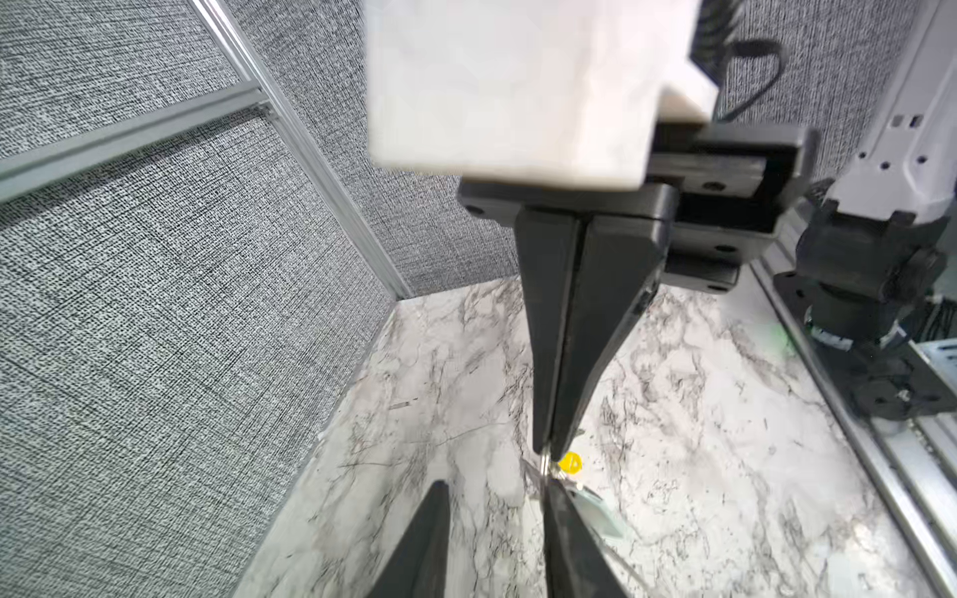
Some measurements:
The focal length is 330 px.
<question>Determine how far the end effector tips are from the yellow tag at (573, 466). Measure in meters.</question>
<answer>The gap is 0.334 meters.</answer>
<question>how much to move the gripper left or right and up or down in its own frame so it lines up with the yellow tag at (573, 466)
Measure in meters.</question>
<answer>It's 0.097 meters to the right and 0.242 meters down in the gripper's frame.</answer>
